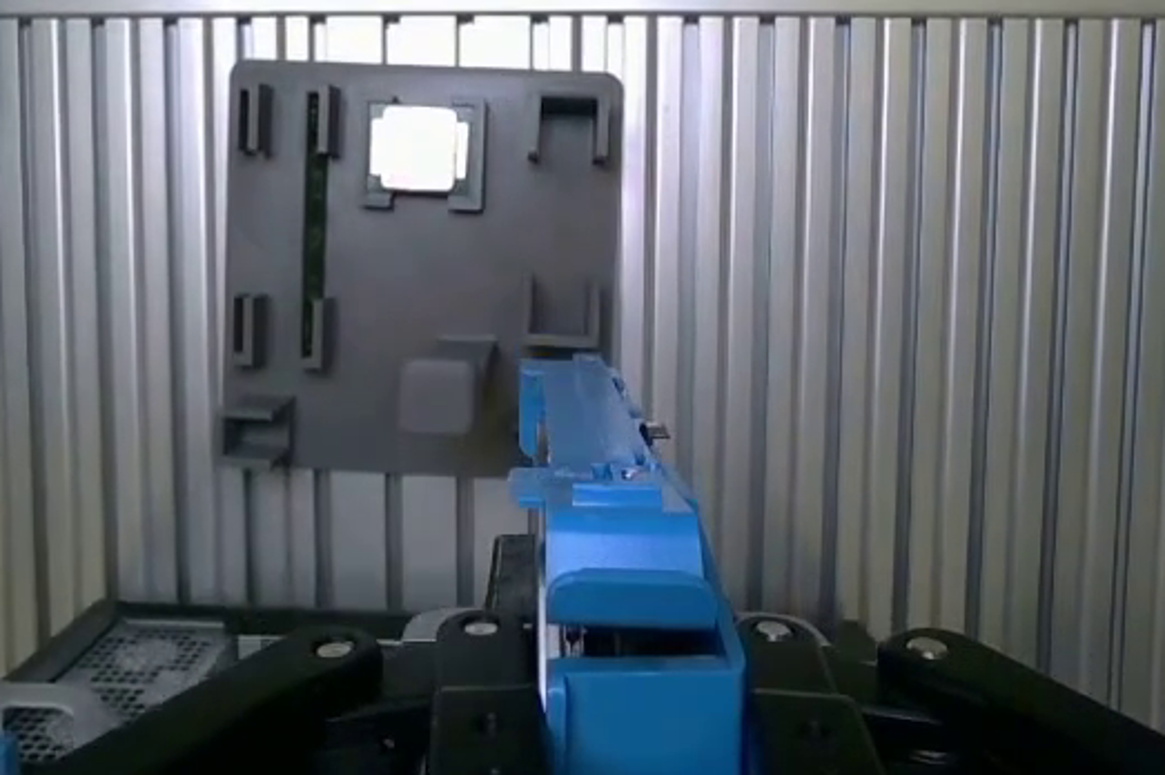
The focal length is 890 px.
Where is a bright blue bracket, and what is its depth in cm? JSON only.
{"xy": [644, 729], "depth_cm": 9.8}
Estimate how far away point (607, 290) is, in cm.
46.3
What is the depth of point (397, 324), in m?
0.46
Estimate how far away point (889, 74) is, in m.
0.47
